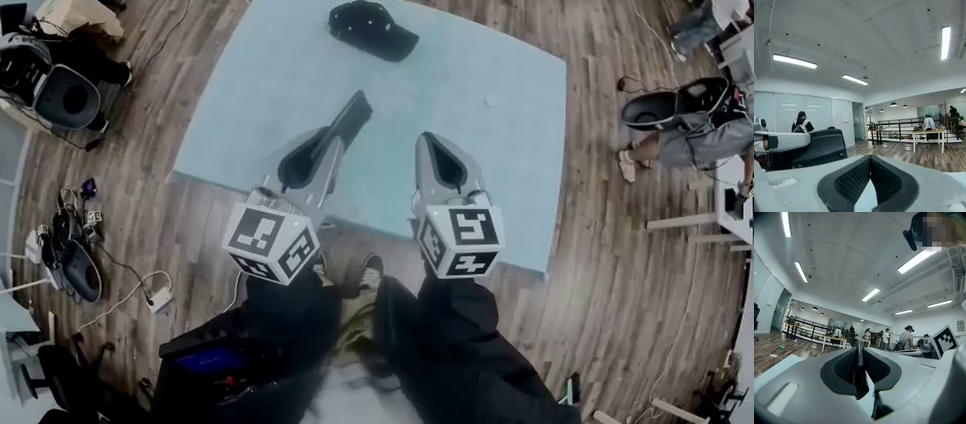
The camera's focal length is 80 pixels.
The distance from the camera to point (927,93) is 2.7 m.
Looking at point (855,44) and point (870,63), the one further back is point (870,63).
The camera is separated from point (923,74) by 2.9 m.
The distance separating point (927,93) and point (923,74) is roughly 0.9 m.
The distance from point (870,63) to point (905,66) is 1.7 m.
